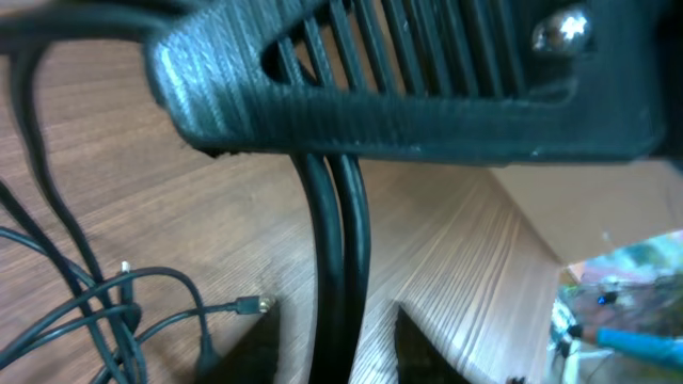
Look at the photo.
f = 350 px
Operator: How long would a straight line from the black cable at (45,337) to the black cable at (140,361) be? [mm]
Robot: 67 millimeters.
